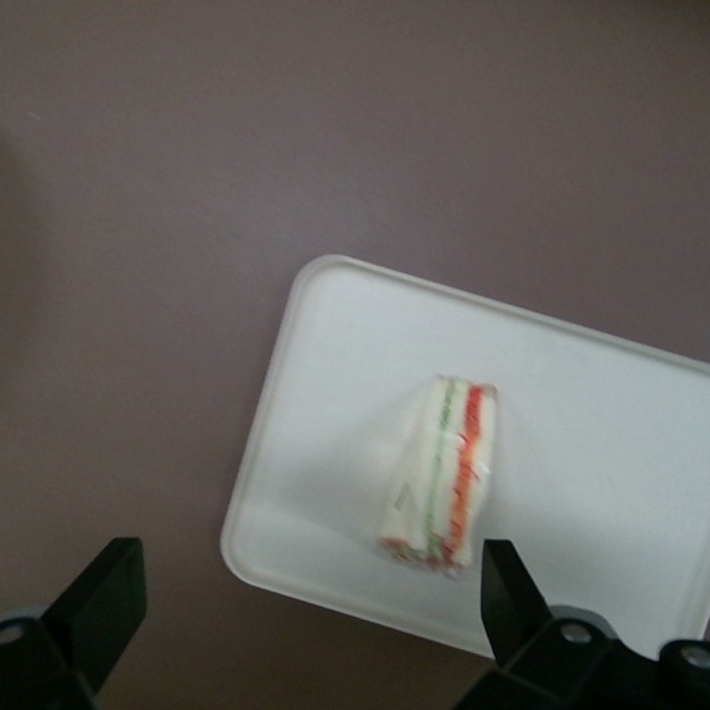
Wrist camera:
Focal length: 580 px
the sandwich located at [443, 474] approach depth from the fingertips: 8.3 inches
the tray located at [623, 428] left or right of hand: Right
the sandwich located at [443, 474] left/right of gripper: Right
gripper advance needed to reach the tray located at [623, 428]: 10.7 inches
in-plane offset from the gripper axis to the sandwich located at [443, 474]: Right: 2.7 inches, down: 2.3 inches
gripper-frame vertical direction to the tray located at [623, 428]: Down
